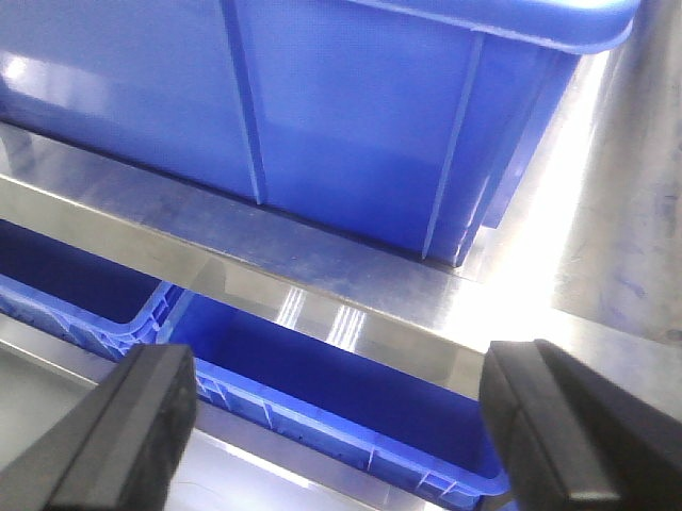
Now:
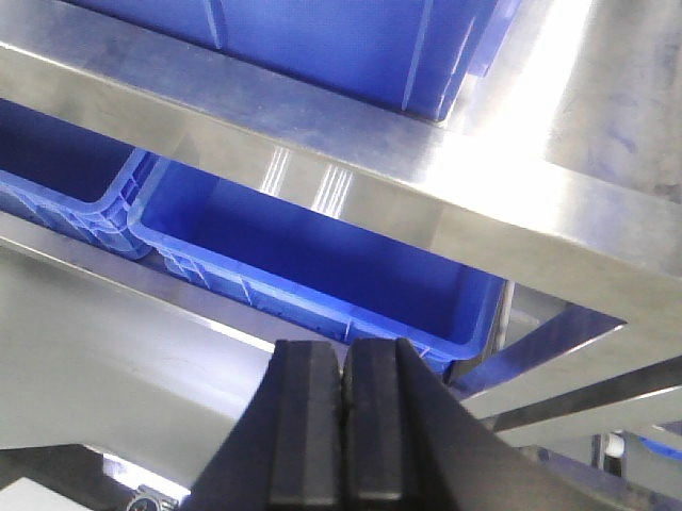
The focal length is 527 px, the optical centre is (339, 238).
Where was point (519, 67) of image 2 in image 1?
[528, 217]
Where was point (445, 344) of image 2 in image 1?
[473, 477]
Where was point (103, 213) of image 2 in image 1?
[134, 334]
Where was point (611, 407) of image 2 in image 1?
out of view
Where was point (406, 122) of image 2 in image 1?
[426, 271]
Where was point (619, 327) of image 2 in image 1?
hidden
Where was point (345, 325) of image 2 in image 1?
[369, 453]
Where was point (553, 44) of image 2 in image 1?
[558, 196]
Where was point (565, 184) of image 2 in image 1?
[578, 332]
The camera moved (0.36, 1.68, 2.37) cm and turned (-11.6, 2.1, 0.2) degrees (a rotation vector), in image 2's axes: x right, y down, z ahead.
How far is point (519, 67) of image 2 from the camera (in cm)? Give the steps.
Same point in image 1: (528, 217)
Lens distortion: small
With the camera's turn undone = (528, 217) rotated by (11.6, -2.1, -0.2) degrees = (511, 108)
Parallax in y = 108 - 67 = 41 px
Pixels from centre = 108 - 238 = -130 px
Depth = (focal length · move down - pixels from centre · move ahead) / parallax = (527 · 1.68 - (-130) · 2.37) / 41 = (885.36 - (-308.1)) / 41 = 1193.46 / 41 = 29.1 cm
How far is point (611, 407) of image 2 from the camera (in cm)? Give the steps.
Same point in image 1: out of view, so can't triangulate
Depth ≈ 37.6 cm
